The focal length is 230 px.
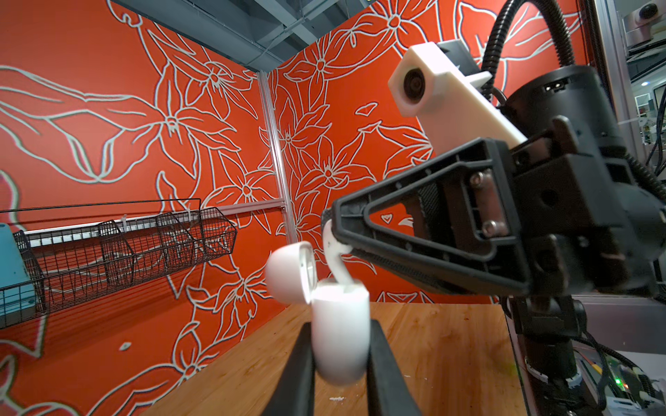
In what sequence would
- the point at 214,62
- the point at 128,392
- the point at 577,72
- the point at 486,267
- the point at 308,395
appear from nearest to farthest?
the point at 308,395, the point at 486,267, the point at 577,72, the point at 128,392, the point at 214,62

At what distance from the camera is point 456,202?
0.111 metres

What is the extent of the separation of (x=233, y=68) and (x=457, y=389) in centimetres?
113.2

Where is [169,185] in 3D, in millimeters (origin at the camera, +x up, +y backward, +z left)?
(39, -658, 478)

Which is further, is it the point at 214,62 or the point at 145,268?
the point at 214,62

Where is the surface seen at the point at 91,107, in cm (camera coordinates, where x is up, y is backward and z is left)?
(20.0, -53.9, 57.3)

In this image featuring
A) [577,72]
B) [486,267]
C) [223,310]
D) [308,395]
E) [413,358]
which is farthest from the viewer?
[223,310]

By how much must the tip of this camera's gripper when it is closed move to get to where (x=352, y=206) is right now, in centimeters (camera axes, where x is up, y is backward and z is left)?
(4.8, -0.4, -0.7)

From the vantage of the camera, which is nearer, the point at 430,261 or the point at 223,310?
the point at 430,261

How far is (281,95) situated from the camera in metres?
1.018

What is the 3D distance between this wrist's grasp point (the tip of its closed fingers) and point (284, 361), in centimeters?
59.6

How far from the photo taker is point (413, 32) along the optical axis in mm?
740

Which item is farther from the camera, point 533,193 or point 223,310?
point 223,310

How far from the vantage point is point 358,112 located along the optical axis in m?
0.852

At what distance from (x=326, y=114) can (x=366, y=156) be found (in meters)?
0.232

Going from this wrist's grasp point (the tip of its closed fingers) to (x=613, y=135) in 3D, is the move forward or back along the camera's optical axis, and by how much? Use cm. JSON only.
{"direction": "forward", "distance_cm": 4.7}

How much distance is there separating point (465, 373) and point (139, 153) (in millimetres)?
874

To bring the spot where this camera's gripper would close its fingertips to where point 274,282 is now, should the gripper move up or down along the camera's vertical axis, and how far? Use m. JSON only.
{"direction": "up", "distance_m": 0.023}

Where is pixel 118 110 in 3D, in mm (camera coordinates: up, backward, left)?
(210, -582, 551)

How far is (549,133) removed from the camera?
10.3 centimetres

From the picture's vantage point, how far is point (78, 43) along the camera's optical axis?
1.755 ft

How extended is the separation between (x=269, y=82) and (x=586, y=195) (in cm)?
115.0

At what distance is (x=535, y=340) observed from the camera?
373mm

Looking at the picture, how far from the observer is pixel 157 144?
25.42 inches

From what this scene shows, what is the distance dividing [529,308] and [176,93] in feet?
3.220

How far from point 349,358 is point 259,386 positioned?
22.78 inches

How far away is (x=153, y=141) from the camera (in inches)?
25.22
